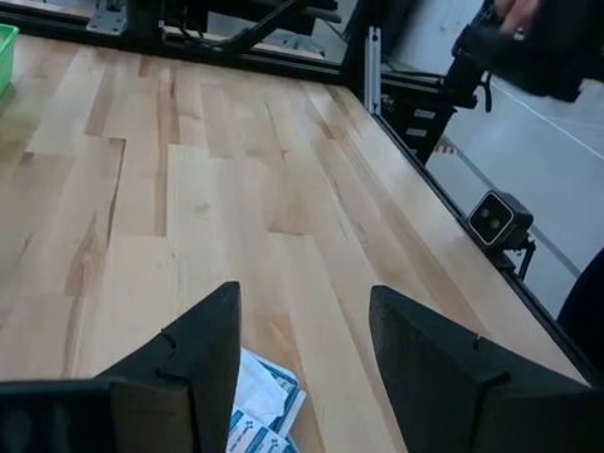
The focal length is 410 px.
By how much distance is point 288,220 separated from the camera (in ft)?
1.19

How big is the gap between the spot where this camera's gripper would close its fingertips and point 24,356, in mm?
194

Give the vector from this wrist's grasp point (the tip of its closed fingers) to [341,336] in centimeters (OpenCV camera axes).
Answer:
(2.5, 5.6, 17.8)

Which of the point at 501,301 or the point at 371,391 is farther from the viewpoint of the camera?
the point at 501,301

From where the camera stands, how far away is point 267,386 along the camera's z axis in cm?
23.8

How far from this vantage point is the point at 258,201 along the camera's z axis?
0.37 metres

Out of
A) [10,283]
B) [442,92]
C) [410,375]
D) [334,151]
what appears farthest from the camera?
[442,92]

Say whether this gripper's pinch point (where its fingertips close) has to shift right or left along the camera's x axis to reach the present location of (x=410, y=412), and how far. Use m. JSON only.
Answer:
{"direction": "right", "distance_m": 0.020}

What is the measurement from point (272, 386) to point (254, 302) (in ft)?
0.21

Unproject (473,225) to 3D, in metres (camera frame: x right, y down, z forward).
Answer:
(0.187, 0.000, 0.461)

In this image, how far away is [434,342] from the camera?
0.245 feet

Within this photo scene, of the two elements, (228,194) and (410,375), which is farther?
(228,194)

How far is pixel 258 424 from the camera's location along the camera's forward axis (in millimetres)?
219

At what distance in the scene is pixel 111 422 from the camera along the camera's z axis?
0.115 feet

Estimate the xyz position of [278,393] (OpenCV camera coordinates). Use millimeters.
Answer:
(-14, 98, 237)

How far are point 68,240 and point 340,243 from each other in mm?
215

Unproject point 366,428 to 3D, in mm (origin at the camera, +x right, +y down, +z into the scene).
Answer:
(38, 121, 244)

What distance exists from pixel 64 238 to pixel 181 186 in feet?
0.36

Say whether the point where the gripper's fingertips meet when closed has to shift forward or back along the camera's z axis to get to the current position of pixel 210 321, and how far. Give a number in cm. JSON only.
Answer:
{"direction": "back", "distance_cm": 3.0}

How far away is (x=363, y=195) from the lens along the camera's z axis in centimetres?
42.7

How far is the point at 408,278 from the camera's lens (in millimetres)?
352

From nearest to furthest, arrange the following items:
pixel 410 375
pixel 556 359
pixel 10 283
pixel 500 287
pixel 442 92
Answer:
pixel 410 375
pixel 10 283
pixel 556 359
pixel 500 287
pixel 442 92

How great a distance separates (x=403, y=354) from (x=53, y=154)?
1.173 feet

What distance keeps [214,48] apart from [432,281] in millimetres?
529

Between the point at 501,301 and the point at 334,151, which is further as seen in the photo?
the point at 334,151

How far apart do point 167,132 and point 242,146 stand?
0.08 meters

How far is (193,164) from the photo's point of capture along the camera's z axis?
1.263 ft
